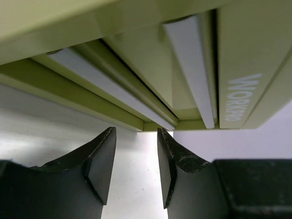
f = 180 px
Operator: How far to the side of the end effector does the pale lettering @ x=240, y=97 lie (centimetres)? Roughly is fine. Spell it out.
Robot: Right by eight centimetres.
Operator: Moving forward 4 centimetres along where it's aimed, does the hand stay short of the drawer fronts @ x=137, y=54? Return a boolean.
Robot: False
